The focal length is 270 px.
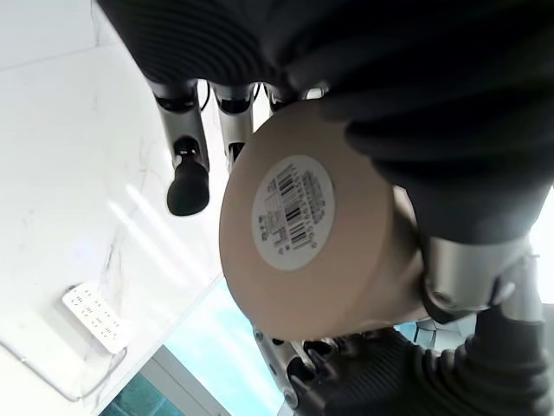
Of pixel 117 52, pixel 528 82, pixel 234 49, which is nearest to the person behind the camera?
pixel 528 82

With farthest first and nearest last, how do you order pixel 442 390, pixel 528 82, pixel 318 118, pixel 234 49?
1. pixel 442 390
2. pixel 318 118
3. pixel 234 49
4. pixel 528 82

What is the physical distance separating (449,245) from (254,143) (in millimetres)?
84

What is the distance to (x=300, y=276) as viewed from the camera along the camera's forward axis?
0.299ft

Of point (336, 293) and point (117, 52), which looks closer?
point (336, 293)

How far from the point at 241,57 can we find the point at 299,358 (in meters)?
0.149

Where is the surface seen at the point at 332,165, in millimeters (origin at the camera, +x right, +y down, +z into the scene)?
(18, -19, 86)

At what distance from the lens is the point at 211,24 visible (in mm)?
62

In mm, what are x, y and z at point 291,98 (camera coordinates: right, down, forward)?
(5, -50, 106)

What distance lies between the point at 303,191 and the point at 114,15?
6.9 centimetres

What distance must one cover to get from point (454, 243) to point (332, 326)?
41mm

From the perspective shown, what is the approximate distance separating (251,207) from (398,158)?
6.8 cm

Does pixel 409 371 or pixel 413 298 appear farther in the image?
pixel 409 371

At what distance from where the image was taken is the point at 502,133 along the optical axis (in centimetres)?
4.2

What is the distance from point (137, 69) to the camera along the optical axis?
86.1 cm

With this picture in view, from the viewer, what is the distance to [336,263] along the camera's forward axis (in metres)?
0.081

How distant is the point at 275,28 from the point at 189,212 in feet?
0.282

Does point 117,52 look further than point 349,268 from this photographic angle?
Yes

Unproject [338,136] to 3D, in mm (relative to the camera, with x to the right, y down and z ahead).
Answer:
(20, -29, 86)

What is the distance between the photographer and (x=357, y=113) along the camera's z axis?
0.057 m

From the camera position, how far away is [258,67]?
74 millimetres

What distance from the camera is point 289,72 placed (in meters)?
0.063

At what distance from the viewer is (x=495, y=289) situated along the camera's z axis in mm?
74
